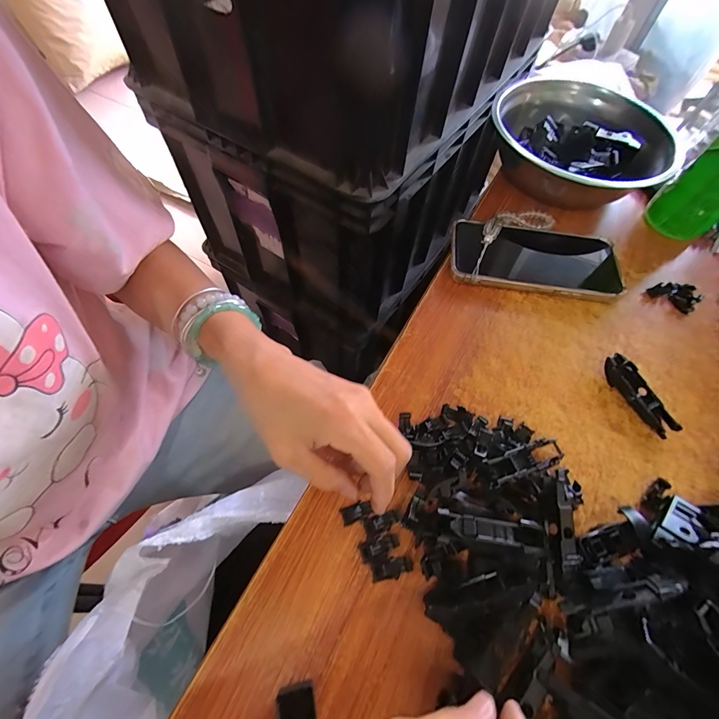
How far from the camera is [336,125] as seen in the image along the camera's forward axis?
1.209 feet

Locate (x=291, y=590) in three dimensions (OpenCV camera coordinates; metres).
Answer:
(-0.043, 0.146, 0.221)

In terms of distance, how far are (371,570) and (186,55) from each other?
0.513 metres

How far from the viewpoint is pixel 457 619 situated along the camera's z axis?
20.7 cm

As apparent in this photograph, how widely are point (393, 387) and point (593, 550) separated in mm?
171

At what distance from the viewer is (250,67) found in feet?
1.142

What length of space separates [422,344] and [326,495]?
0.151 m

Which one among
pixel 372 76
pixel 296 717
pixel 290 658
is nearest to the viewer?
pixel 296 717

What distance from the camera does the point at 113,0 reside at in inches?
14.65

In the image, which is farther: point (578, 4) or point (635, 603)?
point (578, 4)

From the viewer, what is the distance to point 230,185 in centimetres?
52.1

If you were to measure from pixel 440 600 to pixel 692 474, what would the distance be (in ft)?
0.733

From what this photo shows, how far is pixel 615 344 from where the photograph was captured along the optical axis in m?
0.321

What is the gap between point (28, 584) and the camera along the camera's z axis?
11.88 inches

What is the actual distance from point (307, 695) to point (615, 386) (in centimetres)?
31.2

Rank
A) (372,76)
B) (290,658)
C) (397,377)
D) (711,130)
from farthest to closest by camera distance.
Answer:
1. (711,130)
2. (372,76)
3. (397,377)
4. (290,658)

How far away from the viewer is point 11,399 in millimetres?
201

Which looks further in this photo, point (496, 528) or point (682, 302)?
point (682, 302)

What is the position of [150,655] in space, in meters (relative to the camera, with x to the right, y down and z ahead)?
(-0.210, 0.299, 0.353)

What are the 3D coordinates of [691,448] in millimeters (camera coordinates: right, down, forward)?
(265, 71, 279)

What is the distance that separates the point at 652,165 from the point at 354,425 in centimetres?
42.0

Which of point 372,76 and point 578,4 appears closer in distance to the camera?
point 372,76

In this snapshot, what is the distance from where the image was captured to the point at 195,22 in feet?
1.121
